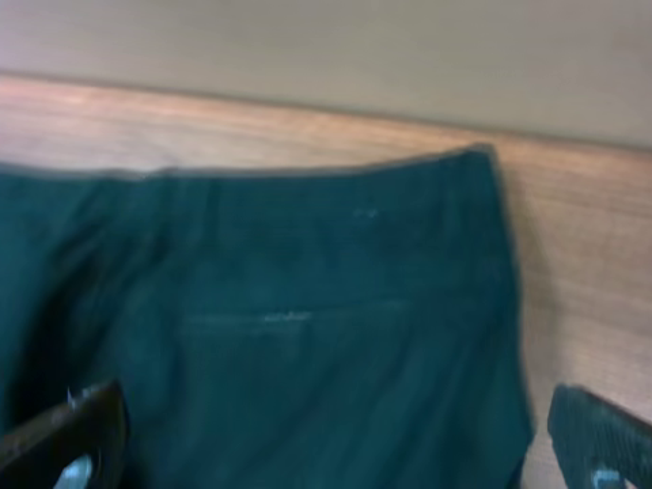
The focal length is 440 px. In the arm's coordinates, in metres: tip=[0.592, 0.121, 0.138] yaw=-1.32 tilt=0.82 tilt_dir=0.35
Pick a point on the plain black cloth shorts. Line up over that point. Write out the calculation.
Plain black cloth shorts: at (290, 303)
Spot straight below the gripper: (378, 415)
Offset right in the picture ≈ -0.049 m
Offset up in the picture ≈ 0.060 m
Picture right, in the arm's axes = (cos(yaw), sin(yaw)) = (cos(-1.32), sin(-1.32)) = (0.248, -0.969)
Picture up, in the arm's axes = (-sin(yaw), cos(yaw)) = (0.969, 0.248)
Move = offset right × picture right + offset up × picture up = -0.049 × (0.248, -0.969) + 0.060 × (0.969, 0.248) = (0.046, 0.062) m
Target = tip + move = (0.592, 0.121) + (0.046, 0.062) = (0.638, 0.183) m
Length of the move = √(0.046² + 0.062²) = 0.077 m
Lined up before the move (within 0.02 m)? 0.077 ≥ 0.02, so no
